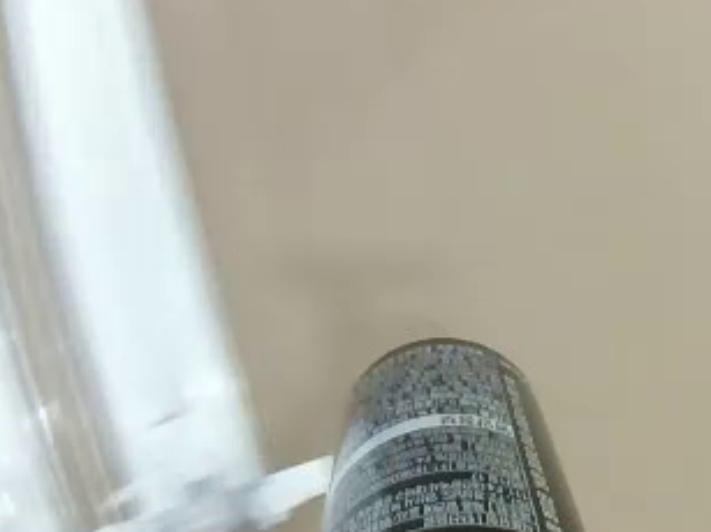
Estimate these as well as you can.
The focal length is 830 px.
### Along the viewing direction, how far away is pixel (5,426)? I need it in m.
0.411m

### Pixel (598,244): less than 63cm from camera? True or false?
true

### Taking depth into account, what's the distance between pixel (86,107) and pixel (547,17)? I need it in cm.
24.6cm

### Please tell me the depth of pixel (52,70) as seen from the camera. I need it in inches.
16.8in

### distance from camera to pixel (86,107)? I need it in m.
0.424m

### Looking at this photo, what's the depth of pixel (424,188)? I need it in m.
0.421m

